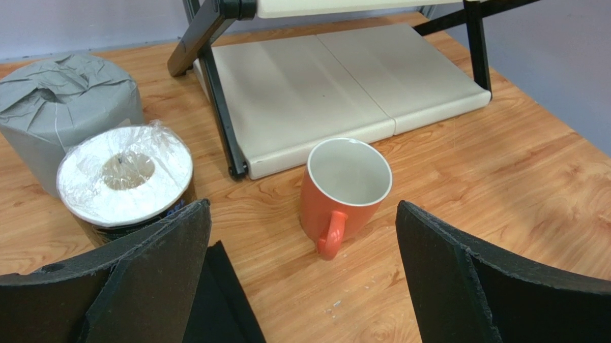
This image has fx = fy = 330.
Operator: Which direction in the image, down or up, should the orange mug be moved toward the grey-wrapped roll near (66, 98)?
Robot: Up.
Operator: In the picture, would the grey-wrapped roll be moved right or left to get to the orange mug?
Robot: Right.
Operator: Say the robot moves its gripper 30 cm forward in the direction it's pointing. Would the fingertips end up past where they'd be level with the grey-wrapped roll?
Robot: Yep.
